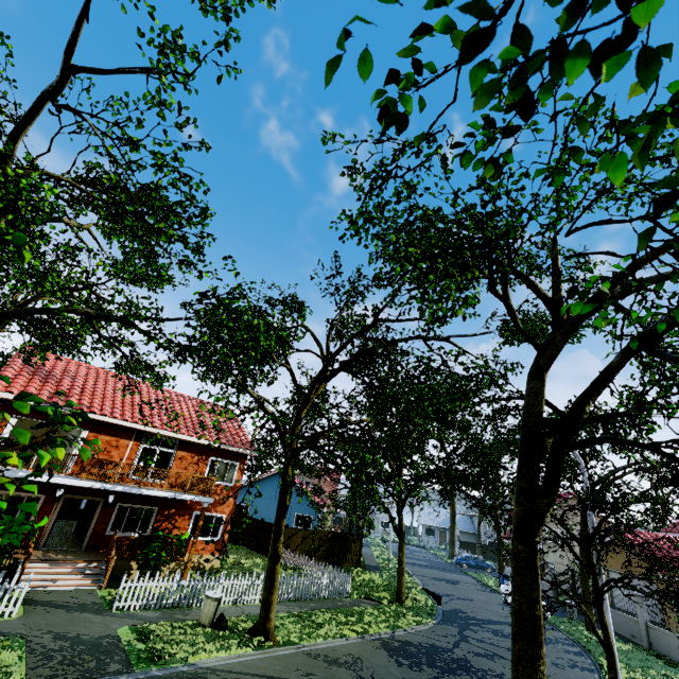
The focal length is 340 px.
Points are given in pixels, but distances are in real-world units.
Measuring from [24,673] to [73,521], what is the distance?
1863 centimetres

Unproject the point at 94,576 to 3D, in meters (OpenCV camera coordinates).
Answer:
(-10.12, 9.81, 14.05)

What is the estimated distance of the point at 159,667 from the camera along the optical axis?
9.37 metres

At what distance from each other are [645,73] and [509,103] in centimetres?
59

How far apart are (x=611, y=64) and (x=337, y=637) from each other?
17.7 m

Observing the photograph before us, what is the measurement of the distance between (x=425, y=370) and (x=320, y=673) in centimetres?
990

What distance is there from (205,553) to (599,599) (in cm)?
1862

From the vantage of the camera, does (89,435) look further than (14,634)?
Yes

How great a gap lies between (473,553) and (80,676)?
57.1 m

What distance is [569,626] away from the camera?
20.6 meters

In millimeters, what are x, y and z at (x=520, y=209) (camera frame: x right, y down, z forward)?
(3682, -2645, 6910)

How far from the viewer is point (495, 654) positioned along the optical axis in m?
14.4

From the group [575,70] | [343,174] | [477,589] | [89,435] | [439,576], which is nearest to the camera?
[575,70]

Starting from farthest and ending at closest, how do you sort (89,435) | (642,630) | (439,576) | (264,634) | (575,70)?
(439,576), (642,630), (89,435), (264,634), (575,70)

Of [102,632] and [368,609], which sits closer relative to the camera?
[102,632]

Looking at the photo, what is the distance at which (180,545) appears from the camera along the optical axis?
51.8 feet

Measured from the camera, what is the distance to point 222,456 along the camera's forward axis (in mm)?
21250

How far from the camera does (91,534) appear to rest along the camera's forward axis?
1623 centimetres

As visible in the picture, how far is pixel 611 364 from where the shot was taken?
196 inches

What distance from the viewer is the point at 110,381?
68.4 feet

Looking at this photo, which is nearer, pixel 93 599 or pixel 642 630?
pixel 93 599

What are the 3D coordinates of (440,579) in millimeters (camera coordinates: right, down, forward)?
(8976, 21290, 30078)

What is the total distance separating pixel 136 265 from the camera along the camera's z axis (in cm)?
1167
